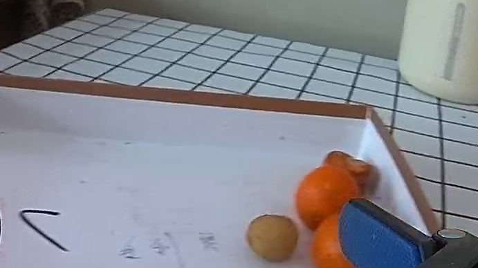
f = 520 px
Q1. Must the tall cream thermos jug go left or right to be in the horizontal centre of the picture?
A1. left

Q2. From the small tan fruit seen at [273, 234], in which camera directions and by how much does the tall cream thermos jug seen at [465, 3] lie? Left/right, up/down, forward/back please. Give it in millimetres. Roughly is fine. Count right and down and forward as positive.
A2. [234, -155, 185]

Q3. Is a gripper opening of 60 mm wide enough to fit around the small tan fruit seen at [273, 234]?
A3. Yes

